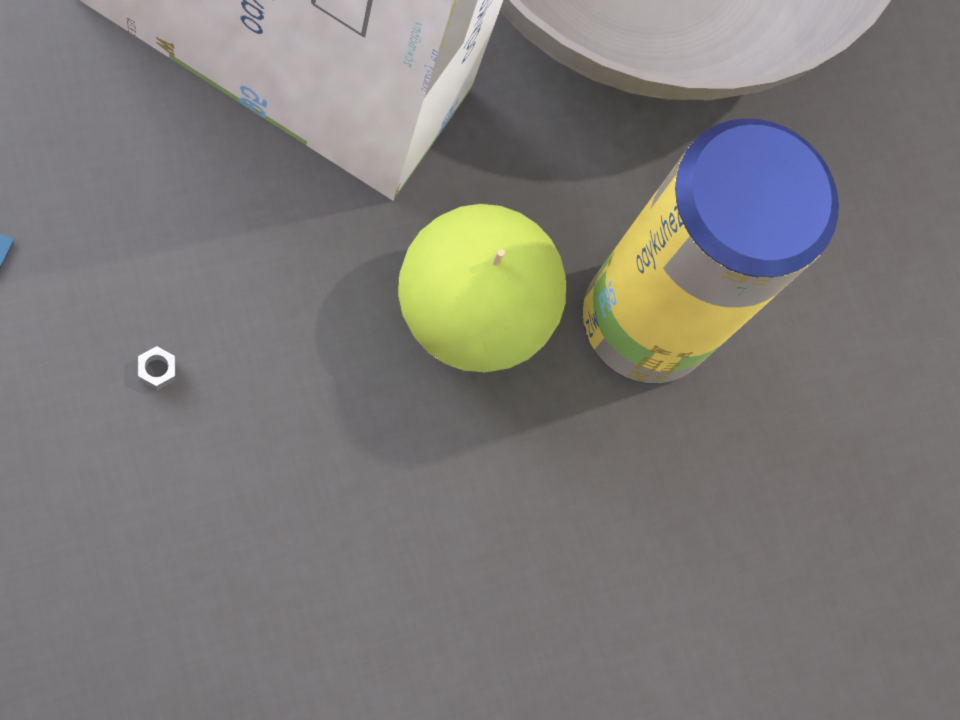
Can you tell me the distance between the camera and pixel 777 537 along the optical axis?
587 mm

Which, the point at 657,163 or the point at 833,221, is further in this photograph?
the point at 657,163

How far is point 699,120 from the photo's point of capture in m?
0.631

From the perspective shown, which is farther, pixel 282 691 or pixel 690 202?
pixel 282 691

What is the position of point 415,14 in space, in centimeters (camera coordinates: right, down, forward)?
(-2.0, -10.5, 46.8)

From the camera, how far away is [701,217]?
469 millimetres

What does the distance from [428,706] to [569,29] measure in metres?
0.273

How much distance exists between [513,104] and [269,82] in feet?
0.343

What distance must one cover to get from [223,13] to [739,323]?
8.26 inches

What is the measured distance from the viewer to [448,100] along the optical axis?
22.55 inches

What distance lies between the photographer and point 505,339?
0.542 metres

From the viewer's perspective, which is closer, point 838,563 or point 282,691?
point 282,691

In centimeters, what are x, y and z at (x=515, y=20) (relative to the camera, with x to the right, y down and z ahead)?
(1.3, -12.6, 56.9)

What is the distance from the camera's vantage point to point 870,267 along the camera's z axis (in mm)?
625

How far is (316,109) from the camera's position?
0.565 m

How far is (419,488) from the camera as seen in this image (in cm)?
56.9

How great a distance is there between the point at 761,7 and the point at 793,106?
43 mm
